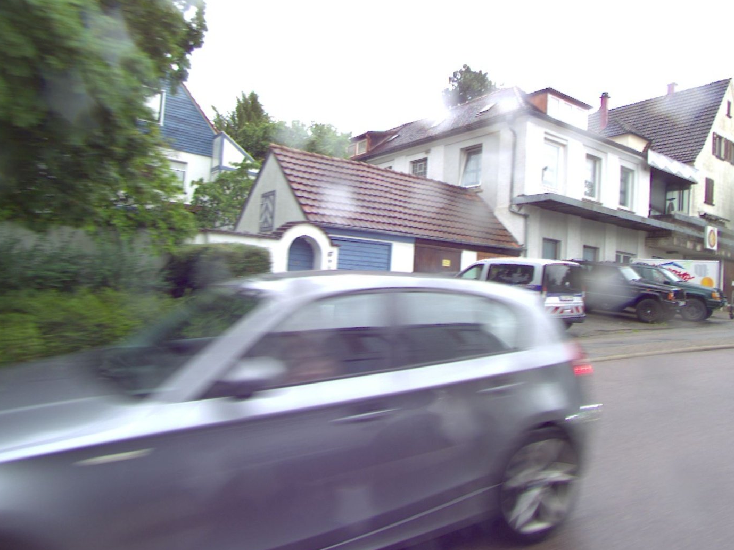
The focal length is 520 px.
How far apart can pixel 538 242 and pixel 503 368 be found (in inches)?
727

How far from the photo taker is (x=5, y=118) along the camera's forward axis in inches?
220

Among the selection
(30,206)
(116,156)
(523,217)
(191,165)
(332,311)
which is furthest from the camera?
(191,165)

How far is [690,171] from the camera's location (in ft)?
101

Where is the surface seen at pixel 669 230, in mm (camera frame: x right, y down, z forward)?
(13580, -1957, 23864)

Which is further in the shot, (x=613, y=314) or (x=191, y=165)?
(x=191, y=165)

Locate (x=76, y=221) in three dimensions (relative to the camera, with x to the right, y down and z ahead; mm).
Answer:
(-5336, -942, 9500)

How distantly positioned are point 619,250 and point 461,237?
10.2 metres

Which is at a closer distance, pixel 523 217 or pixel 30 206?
pixel 30 206

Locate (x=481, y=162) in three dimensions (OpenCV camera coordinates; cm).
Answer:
(429, -406, 1974)

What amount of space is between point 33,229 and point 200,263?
3.88 metres

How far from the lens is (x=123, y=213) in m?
9.77

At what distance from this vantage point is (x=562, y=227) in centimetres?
2074

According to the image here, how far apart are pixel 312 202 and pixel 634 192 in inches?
657

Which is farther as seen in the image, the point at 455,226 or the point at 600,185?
the point at 600,185

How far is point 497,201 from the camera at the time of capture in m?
19.0

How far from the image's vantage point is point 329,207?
14.7 m

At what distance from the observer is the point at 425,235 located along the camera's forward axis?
53.8 feet

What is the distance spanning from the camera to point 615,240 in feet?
76.1

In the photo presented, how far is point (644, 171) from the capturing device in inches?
1023

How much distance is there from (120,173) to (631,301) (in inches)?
577

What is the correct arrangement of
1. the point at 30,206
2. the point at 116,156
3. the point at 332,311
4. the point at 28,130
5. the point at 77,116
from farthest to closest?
the point at 116,156 > the point at 30,206 > the point at 77,116 > the point at 28,130 > the point at 332,311

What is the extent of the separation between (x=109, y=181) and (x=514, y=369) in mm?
10016
